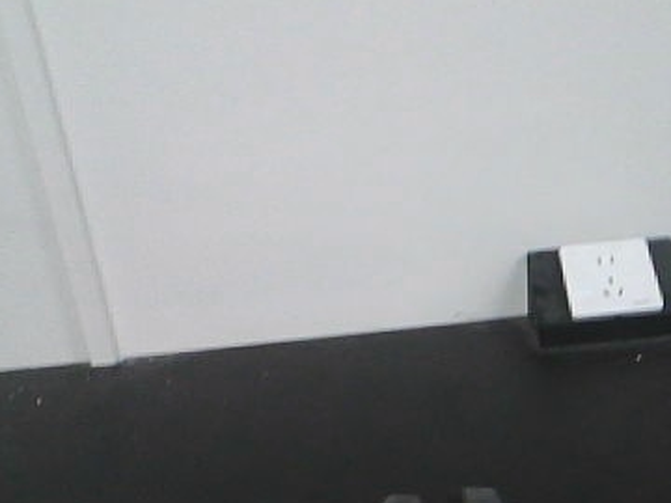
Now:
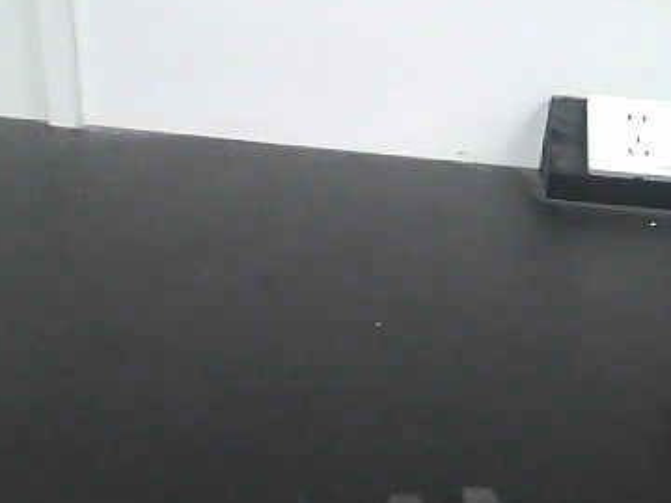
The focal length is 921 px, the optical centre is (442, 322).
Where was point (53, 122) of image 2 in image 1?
[94, 362]
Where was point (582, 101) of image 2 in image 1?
[554, 252]
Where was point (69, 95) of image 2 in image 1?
[105, 338]
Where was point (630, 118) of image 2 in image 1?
[600, 261]
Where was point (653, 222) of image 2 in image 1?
[638, 355]
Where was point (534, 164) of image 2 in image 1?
[523, 312]
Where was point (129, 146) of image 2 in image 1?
[165, 373]
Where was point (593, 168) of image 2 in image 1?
[576, 316]
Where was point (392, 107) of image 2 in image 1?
[388, 289]
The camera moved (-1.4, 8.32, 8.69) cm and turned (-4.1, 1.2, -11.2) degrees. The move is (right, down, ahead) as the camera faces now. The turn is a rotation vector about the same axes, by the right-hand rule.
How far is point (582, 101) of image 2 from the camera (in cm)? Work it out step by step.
In image 1: (554, 252)
Lens distortion: small
Without the rotation = (554, 252) rotated by (4.1, -1.2, 11.2) degrees = (553, 207)
Shift in y = 207 - 101 = 106 px
Pixels from centre = 207 - 322 = -115 px
Depth = (focal length * move down - pixels from centre * move ahead) / shift = (921 * 8.32 - (-115) * 8.69) / 106 = (7662.72 - (-999.35)) / 106 = 8662.07 / 106 = 81.7 cm
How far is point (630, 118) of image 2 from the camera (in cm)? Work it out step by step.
In image 1: (600, 261)
Lens distortion: small
Without the rotation = (600, 261) rotated by (4.1, -1.2, 11.2) degrees = (597, 225)
Shift in y = 225 - 118 = 107 px
Pixels from centre = 225 - 322 = -97 px
Depth = (focal length * move down - pixels from centre * move ahead) / shift = (921 * 8.32 - (-97) * 8.69) / 107 = (7662.72 - (-842.93)) / 107 = 8505.65 / 107 = 79.5 cm
